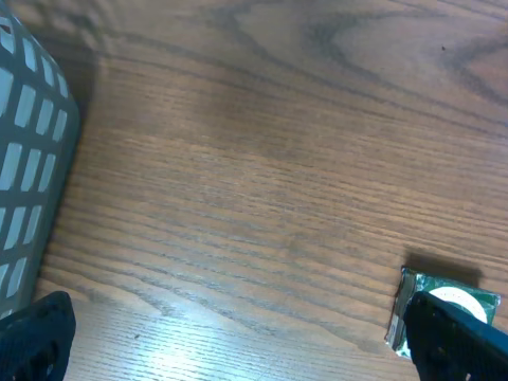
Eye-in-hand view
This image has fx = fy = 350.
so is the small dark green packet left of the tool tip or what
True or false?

False.

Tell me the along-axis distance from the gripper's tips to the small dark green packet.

About 0.117 m.

